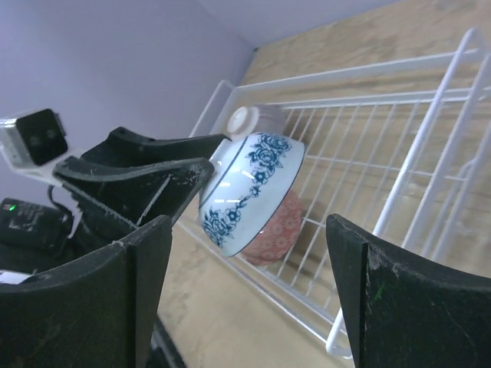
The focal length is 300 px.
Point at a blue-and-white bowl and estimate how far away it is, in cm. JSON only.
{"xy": [258, 166], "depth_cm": 21.4}
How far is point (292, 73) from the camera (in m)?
0.639
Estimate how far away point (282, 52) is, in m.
0.712
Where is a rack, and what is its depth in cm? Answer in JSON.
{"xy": [396, 160], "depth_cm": 37.5}
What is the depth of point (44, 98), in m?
0.622
